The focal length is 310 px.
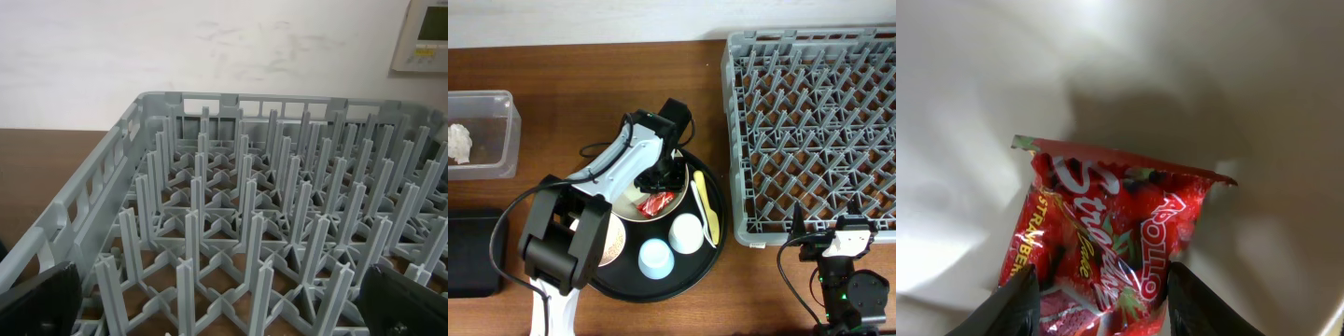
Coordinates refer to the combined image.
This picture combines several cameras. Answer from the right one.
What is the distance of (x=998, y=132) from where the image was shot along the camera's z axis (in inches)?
3.54

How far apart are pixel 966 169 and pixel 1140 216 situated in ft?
0.186

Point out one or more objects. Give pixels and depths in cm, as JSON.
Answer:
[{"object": "cream plate", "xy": [913, 140], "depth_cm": 8.8}, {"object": "red snack wrapper", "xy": [1105, 235], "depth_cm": 7.8}]

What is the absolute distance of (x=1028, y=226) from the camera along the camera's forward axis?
0.087 meters

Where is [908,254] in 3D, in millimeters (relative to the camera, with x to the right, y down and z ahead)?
(-76, 31, 107)

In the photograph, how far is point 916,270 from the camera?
4.36 inches

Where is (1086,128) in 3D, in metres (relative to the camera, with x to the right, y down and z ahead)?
(-0.010, -0.012, 0.093)

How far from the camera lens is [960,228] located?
0.105 meters

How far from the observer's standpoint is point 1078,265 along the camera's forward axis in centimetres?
8.4

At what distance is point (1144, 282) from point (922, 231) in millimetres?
78

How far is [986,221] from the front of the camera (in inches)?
4.11

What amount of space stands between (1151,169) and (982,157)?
53 mm

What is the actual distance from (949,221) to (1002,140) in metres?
0.037

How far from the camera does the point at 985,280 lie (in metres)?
0.118

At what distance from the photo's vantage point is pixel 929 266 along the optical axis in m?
0.111
